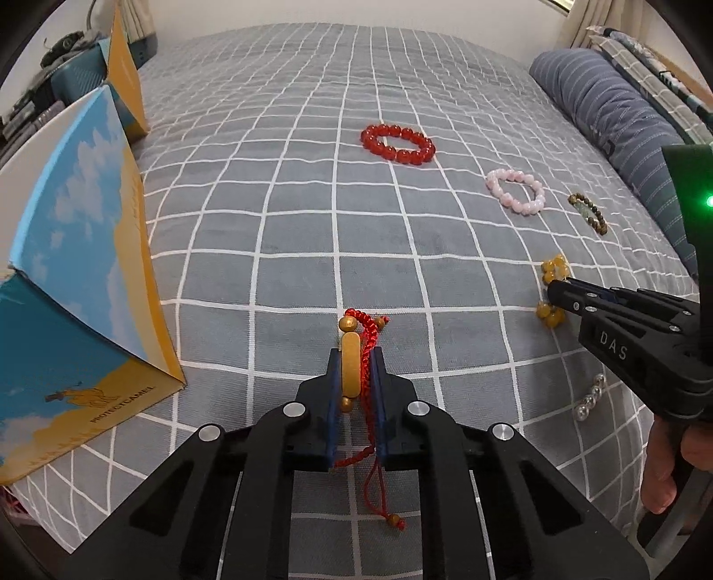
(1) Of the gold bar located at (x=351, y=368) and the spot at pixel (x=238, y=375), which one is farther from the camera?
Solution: the spot at pixel (x=238, y=375)
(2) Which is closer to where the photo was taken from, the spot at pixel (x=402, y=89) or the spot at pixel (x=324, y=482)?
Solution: the spot at pixel (x=324, y=482)
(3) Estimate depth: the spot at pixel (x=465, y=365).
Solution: 0.14 meters
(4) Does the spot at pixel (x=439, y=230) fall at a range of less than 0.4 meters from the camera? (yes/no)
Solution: yes
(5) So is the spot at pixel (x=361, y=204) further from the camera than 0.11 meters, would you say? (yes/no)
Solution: yes
